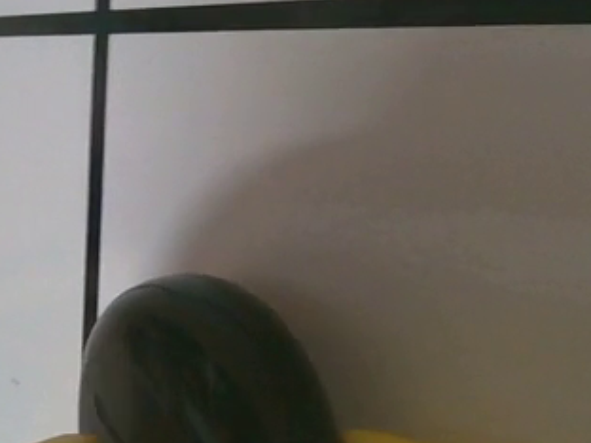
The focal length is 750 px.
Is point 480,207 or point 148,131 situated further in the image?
point 148,131

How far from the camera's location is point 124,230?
12.5 centimetres

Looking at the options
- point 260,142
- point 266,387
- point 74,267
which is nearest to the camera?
point 266,387

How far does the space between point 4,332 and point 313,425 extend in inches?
3.41

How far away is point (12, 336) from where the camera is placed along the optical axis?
0.145 m

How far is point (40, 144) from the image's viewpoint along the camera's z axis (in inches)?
5.35

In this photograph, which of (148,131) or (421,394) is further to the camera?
(148,131)

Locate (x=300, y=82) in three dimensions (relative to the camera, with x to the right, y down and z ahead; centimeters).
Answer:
(0.0, -1.9, 10.4)

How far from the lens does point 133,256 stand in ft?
0.409

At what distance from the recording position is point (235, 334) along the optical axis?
87 millimetres

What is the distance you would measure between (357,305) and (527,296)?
0.073 ft

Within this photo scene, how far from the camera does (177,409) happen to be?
8.5cm

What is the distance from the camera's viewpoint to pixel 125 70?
122 millimetres

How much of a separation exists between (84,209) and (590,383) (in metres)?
0.085

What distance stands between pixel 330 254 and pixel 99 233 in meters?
0.046

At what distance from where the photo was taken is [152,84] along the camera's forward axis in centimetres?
11.9

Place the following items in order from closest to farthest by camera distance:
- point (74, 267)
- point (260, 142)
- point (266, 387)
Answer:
point (266, 387) < point (260, 142) < point (74, 267)

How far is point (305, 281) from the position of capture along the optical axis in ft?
0.348

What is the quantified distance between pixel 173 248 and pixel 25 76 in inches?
1.90

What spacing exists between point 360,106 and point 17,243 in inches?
3.10

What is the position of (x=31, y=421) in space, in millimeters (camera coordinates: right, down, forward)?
(-52, 40, 144)

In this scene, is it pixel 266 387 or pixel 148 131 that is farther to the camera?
pixel 148 131

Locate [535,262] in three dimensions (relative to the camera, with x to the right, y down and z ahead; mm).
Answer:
(27, 5, 89)
